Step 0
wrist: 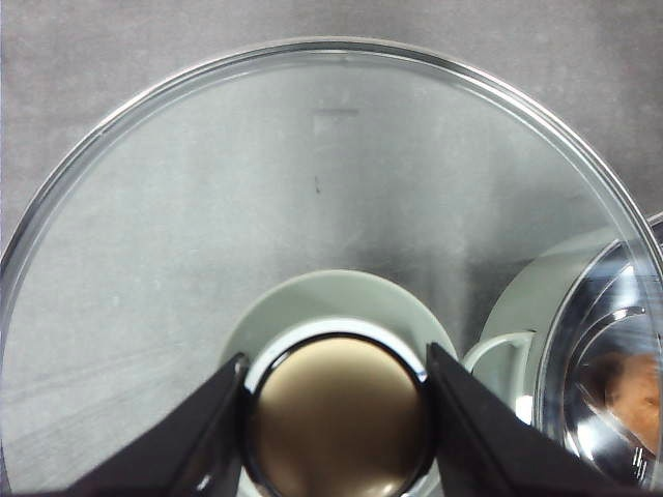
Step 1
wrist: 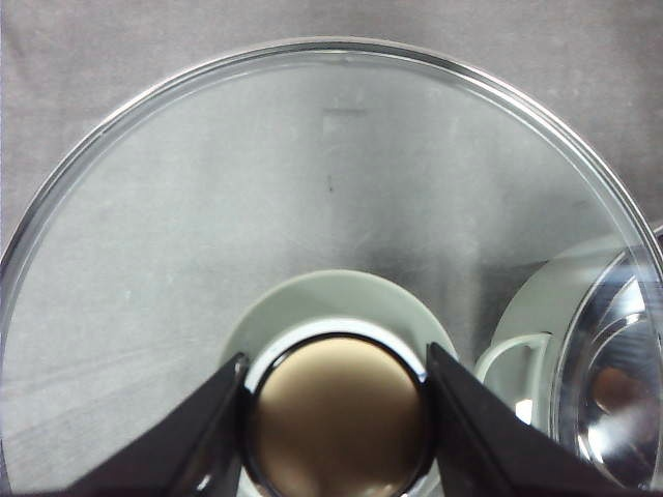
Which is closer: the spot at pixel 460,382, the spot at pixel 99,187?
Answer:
spot at pixel 460,382
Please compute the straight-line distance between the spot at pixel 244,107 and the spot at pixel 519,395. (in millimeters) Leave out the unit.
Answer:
324
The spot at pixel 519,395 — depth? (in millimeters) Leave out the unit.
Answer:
256
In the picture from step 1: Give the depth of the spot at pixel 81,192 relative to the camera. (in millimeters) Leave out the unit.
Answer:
415
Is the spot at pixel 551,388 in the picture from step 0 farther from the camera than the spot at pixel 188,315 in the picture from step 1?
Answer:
Nope
